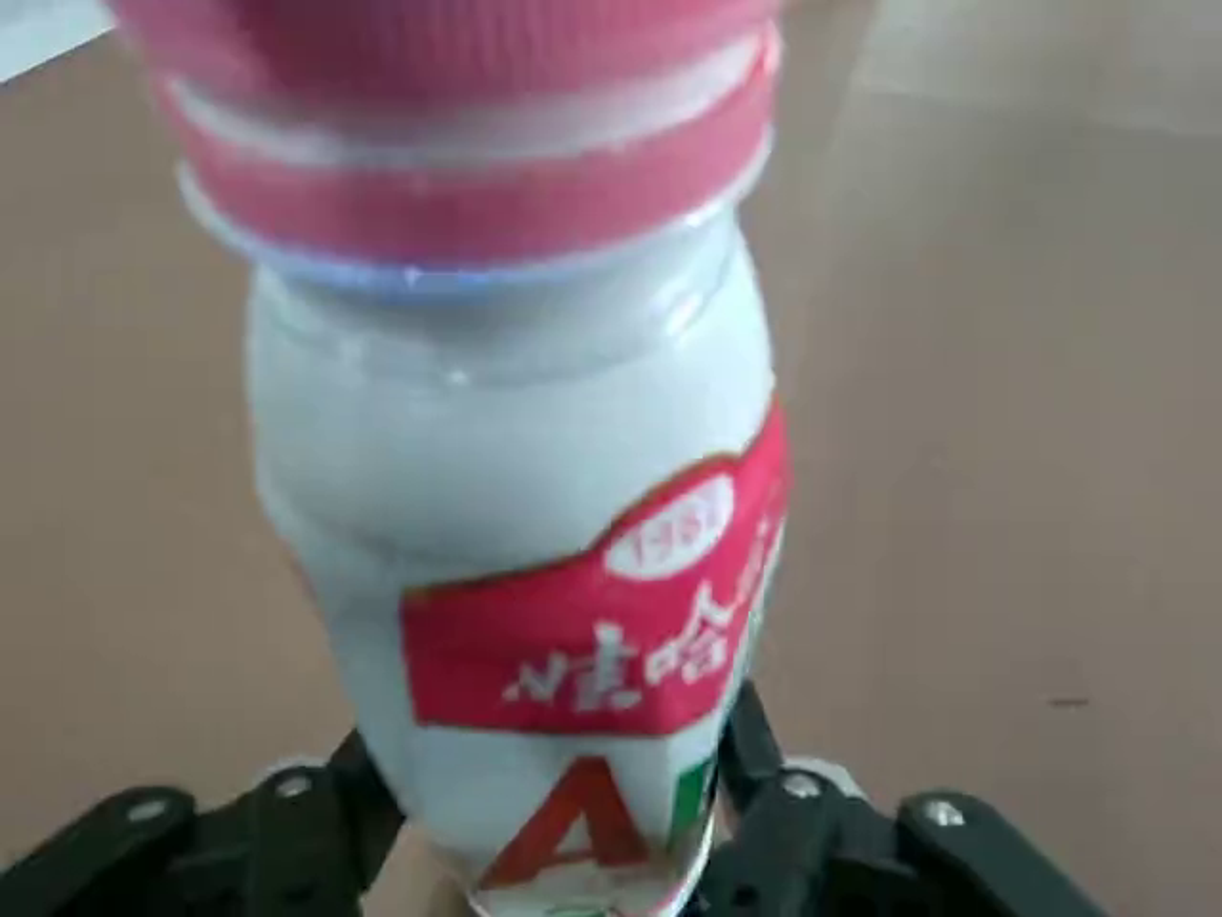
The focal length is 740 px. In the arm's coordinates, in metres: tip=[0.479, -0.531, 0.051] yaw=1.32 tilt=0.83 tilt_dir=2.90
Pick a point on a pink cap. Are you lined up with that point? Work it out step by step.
Pink cap: pixel (457, 96)
Going straight down, the gripper lands at: (588, 785)
Error right in the image ~ 0.002 m
Error up in the image ~ -0.016 m, after correcting for the viewing angle (in raw pixels, the point is above the landing spot)
Image right, in the arm's axes = (cos(yaw), sin(yaw)) = (cos(1.32), sin(1.32)) = (0.248, 0.969)
Image up, in the arm's axes = (-sin(yaw), cos(yaw)) = (-0.969, 0.248)
Move = error right * image right + error up * image up = 0.002 * (0.248, 0.969) + (-0.016) * (-0.969, 0.248) = (0.016, -0.002) m
Goal = tip + move = (0.479, -0.531) + (0.016, -0.002) = (0.495, -0.533) m
Distance to move = sqrt(0.016**2 + (-0.002)**2) = 0.016 m
Lined up (within 0.02 m)? 0.016 < 0.02, so yes
